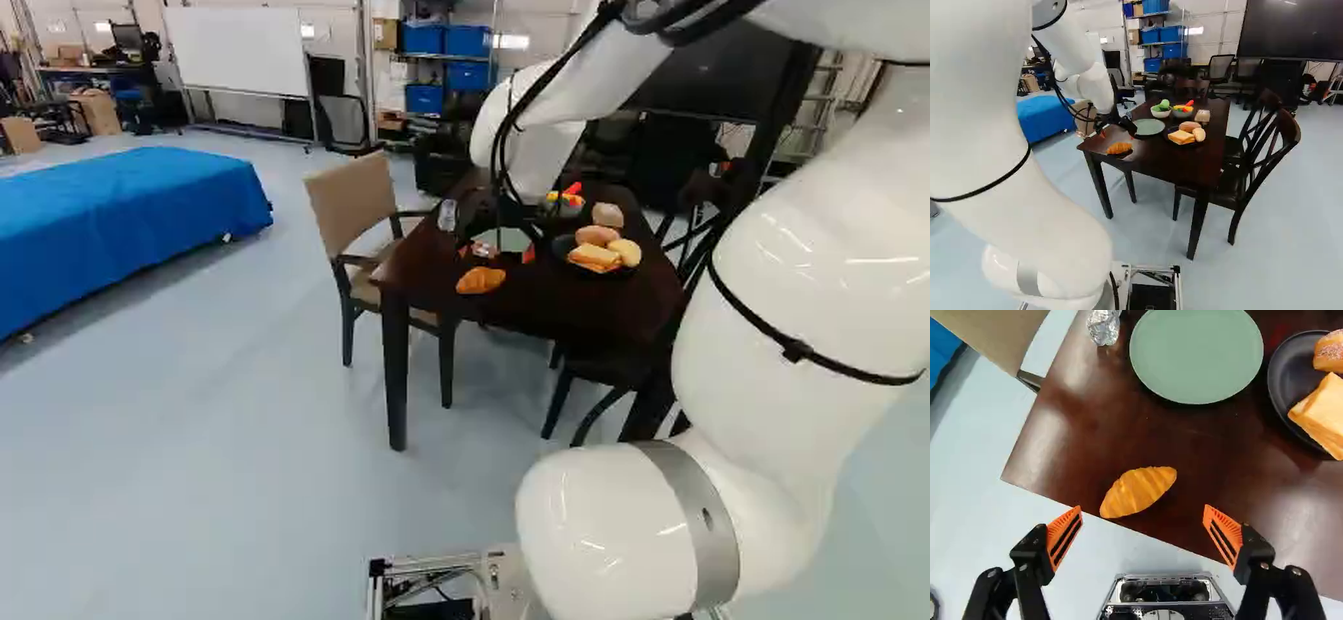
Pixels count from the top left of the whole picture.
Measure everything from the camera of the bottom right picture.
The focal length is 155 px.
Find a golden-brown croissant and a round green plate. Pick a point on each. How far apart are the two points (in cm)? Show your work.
Golden-brown croissant: at (1138, 492), depth: about 23.7 cm
Round green plate: at (1196, 355), depth: about 30.9 cm
Difference across the image: about 28.8 cm
Depth difference = 30.9 - 23.7 = 7.2 cm
Straight-line distance = sqrt(difference across the image^2 + depth difference^2) = sqrt(28.8^2 + 7.2^2) = 29.7 cm
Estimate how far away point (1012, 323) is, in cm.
47.1
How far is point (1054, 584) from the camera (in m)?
0.959
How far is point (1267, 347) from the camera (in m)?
0.305
